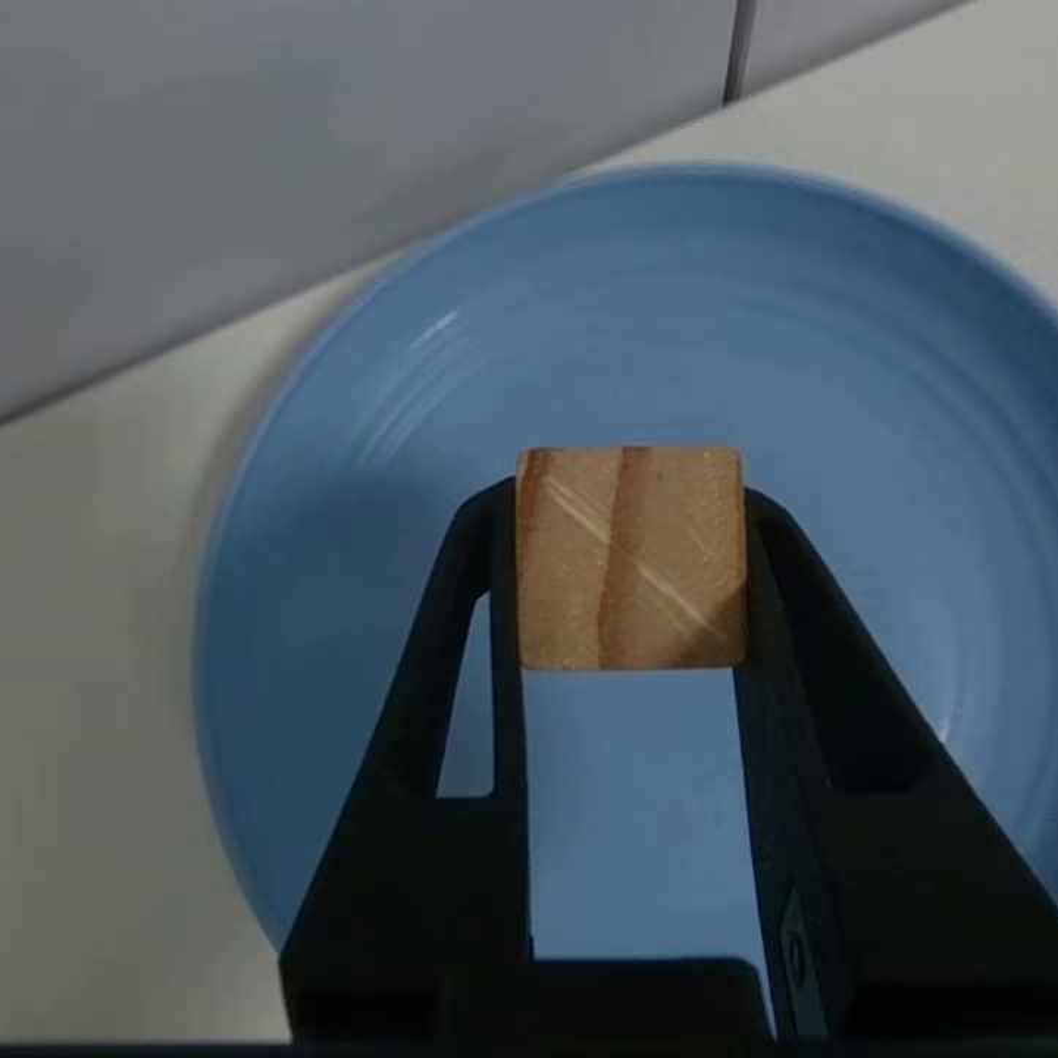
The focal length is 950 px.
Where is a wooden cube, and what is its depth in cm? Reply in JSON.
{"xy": [632, 559], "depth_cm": 11.0}
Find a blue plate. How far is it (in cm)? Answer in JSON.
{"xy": [995, 484], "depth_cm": 20.2}
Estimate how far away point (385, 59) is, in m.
0.18
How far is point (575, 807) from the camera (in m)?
0.21
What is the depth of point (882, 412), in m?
0.21
